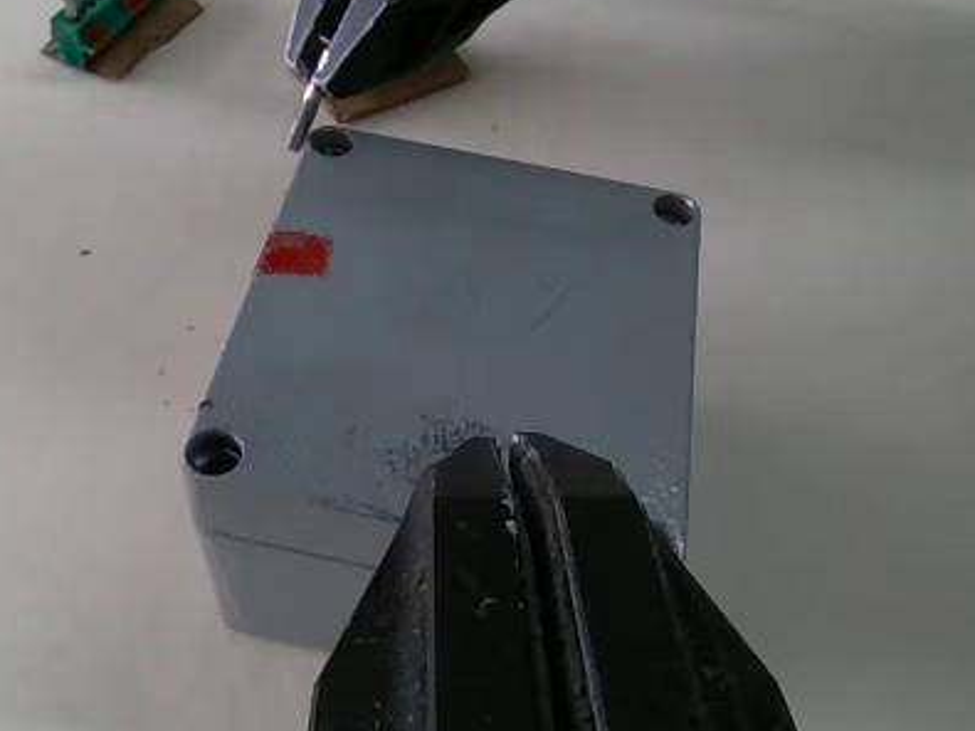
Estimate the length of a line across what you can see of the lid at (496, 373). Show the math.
Actual size ≈ 7.2 cm
Edges: (234, 323), (690, 410)
Size in pixels = sqrt((690 - 234)^2 + (410 - 323)^2) = 464 px
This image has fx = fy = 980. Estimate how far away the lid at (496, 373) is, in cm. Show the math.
Distance from the camera = focal length * actual size / size in pixels = 980 * 7.2 / 464 = 15.2 cm
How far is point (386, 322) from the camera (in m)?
0.156
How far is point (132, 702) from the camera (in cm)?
17.3
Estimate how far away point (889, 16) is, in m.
0.317
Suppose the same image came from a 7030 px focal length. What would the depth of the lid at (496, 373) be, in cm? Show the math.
Distance from the camera = focal length * actual size / size in pixels = 7030 * 7.2 / 464 = 109.1 cm
